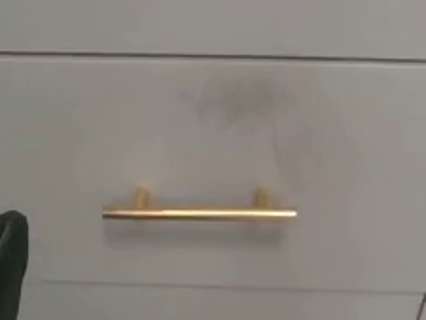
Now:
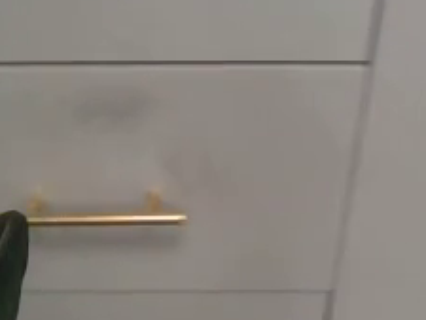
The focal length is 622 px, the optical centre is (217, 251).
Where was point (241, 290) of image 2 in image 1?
[335, 290]
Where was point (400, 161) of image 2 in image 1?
out of view
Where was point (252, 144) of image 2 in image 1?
[370, 143]
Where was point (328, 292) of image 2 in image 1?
[423, 294]
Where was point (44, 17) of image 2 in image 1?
[179, 10]
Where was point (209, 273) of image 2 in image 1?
[305, 272]
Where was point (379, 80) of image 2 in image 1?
out of view
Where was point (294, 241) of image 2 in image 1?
[397, 242]
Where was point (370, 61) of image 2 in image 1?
out of view
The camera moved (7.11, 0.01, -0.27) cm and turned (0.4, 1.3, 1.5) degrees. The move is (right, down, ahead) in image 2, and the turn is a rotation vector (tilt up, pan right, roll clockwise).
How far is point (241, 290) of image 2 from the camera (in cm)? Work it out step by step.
Same point in image 1: (335, 290)
Lens distortion: small
Without the rotation = (335, 290) rotated by (-0.4, -1.3, -1.5) degrees = (322, 291)
Shift in x = 322 - 241 = 81 px
Pixels from centre = 322 - 217 = 105 px
Depth = (focal length × move right - pixels from centre × move ahead) / shift = (622 × 7.11 - 105 × (-0.27)) / 81 = (4422.42 - (-28.35)) / 81 = 4450.77 / 81 = 54.9 cm
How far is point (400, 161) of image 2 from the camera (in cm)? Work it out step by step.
Same point in image 1: out of view, so can't triangulate
Depth ≈ 45.3 cm
